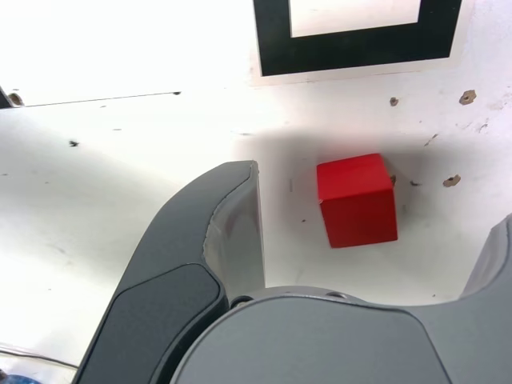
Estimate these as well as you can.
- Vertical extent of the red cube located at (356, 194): 4.0 cm
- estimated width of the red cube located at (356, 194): 3.9 cm
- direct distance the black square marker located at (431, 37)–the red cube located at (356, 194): 8.7 cm
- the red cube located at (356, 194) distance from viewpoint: 16.9 cm
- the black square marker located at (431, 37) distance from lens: 15.5 cm
